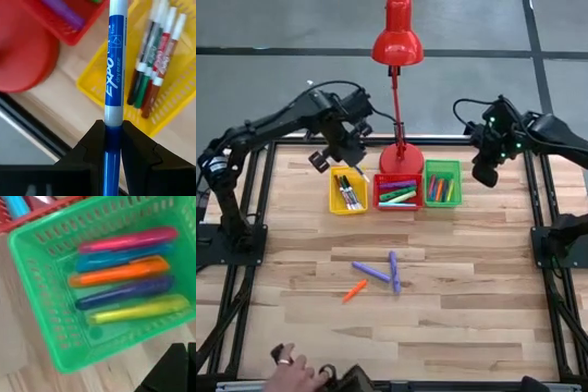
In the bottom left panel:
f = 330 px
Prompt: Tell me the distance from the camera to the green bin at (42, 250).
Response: Approx. 11.2 inches.

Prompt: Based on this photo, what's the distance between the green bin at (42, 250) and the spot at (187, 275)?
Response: Approx. 4.9 inches.

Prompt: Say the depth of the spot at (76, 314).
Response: Approx. 11.5 inches.

